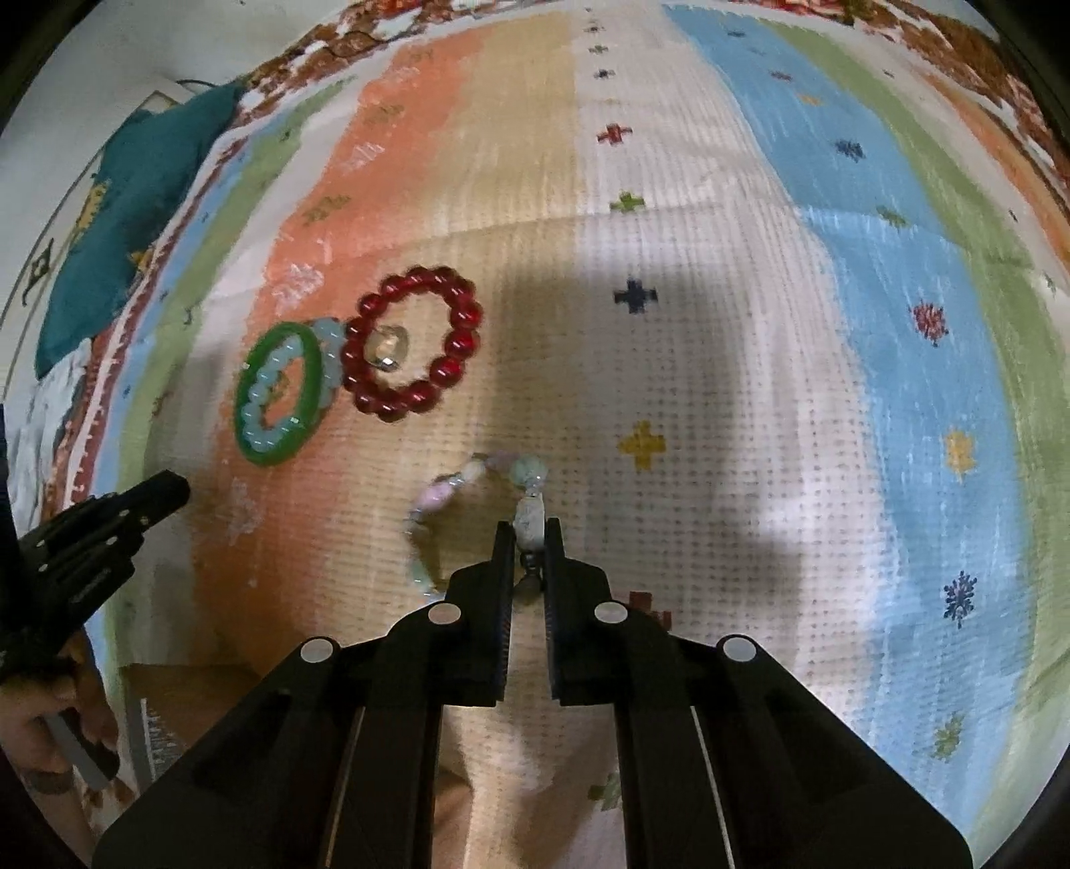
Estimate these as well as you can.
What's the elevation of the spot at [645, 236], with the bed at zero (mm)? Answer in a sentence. Its height is 0 millimeters.
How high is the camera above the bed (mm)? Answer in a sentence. It's 130 millimeters up.
